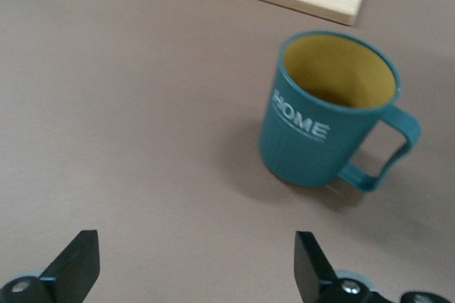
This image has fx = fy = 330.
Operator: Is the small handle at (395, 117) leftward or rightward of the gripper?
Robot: right
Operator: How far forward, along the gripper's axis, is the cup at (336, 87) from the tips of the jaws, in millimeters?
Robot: 112mm
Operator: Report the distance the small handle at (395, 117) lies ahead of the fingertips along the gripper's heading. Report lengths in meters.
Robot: 0.052m
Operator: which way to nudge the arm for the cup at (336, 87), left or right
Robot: right
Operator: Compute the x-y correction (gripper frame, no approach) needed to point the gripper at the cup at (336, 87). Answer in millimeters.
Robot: right: 106mm, then up: 83mm
